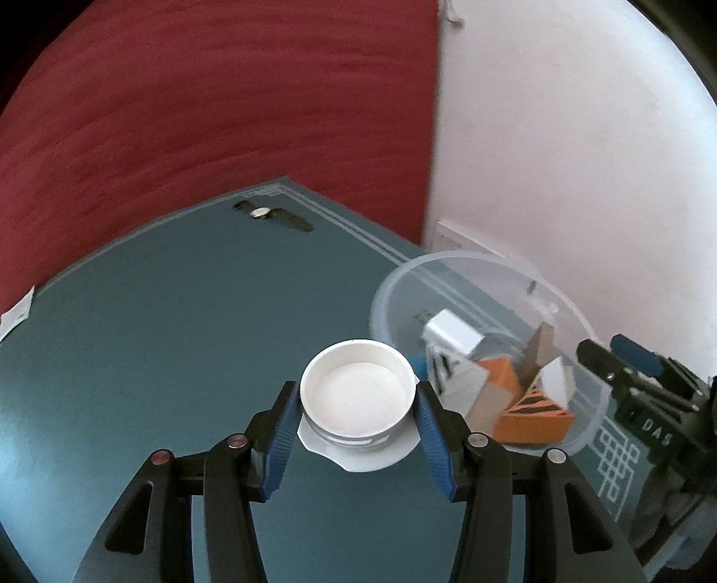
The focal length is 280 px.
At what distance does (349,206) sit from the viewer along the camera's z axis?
0.705 meters

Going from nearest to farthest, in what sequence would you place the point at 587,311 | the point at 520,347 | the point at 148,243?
the point at 520,347 → the point at 148,243 → the point at 587,311

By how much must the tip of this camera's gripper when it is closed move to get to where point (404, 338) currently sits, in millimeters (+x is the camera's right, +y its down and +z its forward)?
(36, -16, 95)

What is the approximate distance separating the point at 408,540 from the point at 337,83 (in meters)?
0.748

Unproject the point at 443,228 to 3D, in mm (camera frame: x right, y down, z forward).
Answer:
(288, -301, 899)

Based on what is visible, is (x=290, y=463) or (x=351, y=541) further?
(x=290, y=463)

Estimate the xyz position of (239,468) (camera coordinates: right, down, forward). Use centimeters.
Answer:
(-3.5, 4.4, 6.5)

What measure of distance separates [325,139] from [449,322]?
551 millimetres

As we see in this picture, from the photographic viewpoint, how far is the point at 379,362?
0.126m

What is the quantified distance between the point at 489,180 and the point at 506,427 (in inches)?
30.06

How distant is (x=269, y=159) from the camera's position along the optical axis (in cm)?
50.1

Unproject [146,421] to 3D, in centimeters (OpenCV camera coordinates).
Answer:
(-16.7, 8.3, 15.7)

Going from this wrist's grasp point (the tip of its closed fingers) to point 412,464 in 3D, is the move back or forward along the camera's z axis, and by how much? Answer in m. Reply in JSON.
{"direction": "forward", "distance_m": 0.027}

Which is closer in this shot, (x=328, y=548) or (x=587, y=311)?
(x=328, y=548)

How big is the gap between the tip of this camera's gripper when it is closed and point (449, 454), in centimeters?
6.6

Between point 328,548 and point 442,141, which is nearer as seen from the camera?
point 328,548

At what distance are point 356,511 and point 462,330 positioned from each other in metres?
0.154

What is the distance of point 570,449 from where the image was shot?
0.127 m

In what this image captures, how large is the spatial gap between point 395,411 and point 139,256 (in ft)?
1.428

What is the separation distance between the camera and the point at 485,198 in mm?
723

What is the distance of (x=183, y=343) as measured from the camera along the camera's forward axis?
21.7 centimetres

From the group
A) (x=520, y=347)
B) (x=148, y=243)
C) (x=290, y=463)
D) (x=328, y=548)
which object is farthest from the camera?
(x=148, y=243)

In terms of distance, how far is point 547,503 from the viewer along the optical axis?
4.6cm

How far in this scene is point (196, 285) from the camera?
0.906ft

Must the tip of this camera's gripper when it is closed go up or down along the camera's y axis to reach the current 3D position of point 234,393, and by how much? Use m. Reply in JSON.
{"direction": "down", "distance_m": 0.024}

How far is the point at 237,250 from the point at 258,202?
6.65 inches

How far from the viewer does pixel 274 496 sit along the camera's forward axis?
0.137m
